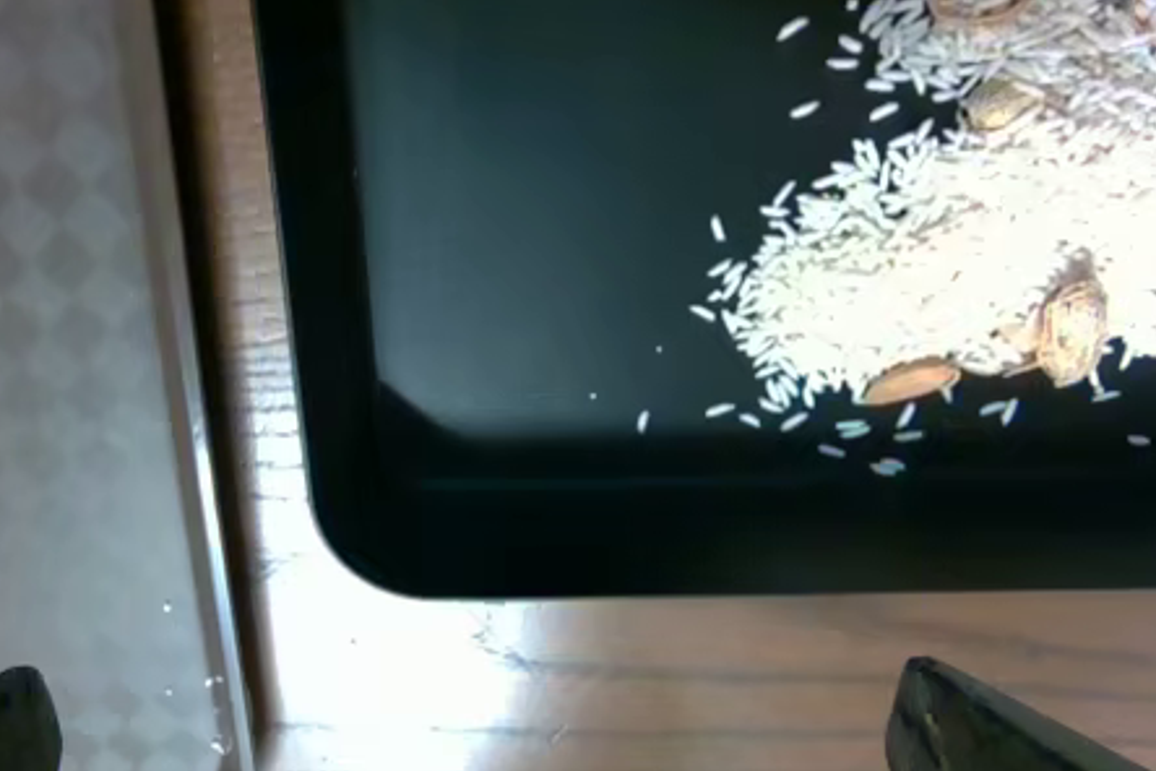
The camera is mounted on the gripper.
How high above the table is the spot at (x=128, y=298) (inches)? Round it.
roughly 0 inches
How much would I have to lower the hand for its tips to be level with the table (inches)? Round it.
roughly 5 inches
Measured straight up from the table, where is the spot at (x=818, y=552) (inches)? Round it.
roughly 1 inch
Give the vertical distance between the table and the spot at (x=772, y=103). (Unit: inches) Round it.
roughly 0 inches
